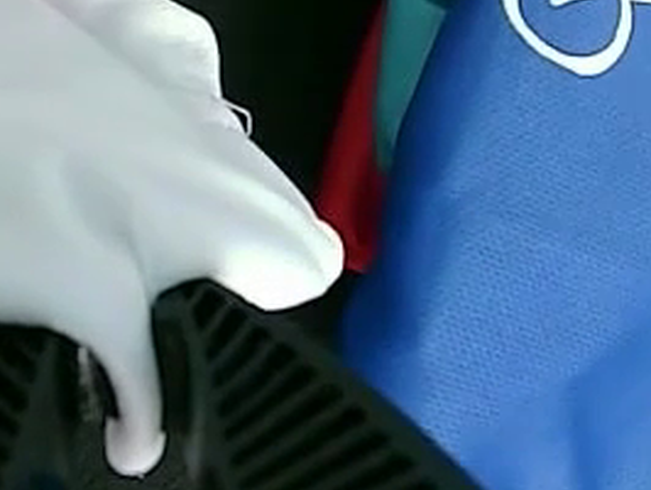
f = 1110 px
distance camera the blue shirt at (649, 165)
Around 0.23 m
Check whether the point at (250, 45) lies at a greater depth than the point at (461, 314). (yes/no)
Yes
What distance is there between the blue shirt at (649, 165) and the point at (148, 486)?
Around 0.13 m
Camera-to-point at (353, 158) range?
Around 0.25 m
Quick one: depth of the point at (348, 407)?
Around 0.11 m
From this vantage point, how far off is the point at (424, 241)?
Around 0.22 m
